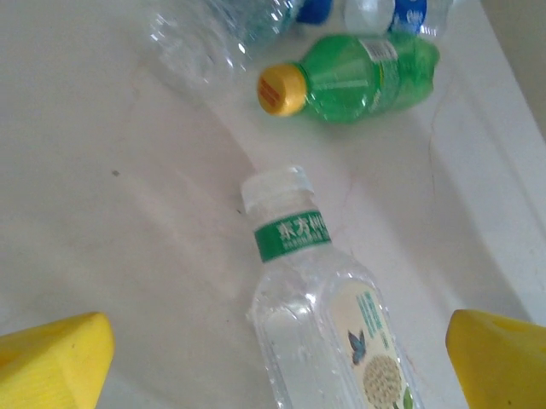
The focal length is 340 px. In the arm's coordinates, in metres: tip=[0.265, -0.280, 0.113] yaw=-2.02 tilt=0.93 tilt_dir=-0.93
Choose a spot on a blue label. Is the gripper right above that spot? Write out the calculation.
Blue label: at (410, 12)
Going straight down, the gripper lands at: (180, 327)
Gap right in the image: about 0.152 m
Gap up in the image: about 0.243 m
Image right, in the arm's axes = (cos(yaw), sin(yaw)) = (cos(-2.02), sin(-2.02)) = (-0.434, -0.901)
Image up, in the arm's axes = (-sin(yaw), cos(yaw)) = (0.901, -0.434)
Move = gap right * image right + gap up * image up = 0.152 * (-0.434, -0.901) + 0.243 * (0.901, -0.434) = (0.153, -0.242) m
Goal = tip + move = (0.265, -0.280) + (0.153, -0.242) = (0.418, -0.522) m
Length of the move = sqrt(0.153^2 + (-0.242)^2) = 0.286 m
Lined up (within 0.02 m)? 0.286 >= 0.02, so no
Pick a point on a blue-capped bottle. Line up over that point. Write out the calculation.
Blue-capped bottle: at (372, 17)
Going straight down, the gripper lands at: (180, 327)
Gap right in the image: about 0.122 m
Gap up in the image: about 0.235 m
Image right, in the arm's axes = (cos(yaw), sin(yaw)) = (cos(-2.02), sin(-2.02)) = (-0.434, -0.901)
Image up, in the arm's axes = (-sin(yaw), cos(yaw)) = (0.901, -0.434)
Move = gap right * image right + gap up * image up = 0.122 * (-0.434, -0.901) + 0.235 * (0.901, -0.434) = (0.159, -0.212) m
Goal = tip + move = (0.265, -0.280) + (0.159, -0.212) = (0.424, -0.492) m
Length of the move = sqrt(0.159^2 + (-0.212)^2) = 0.265 m
Lined up already (within 0.02 m)? 0.265 >= 0.02, so no
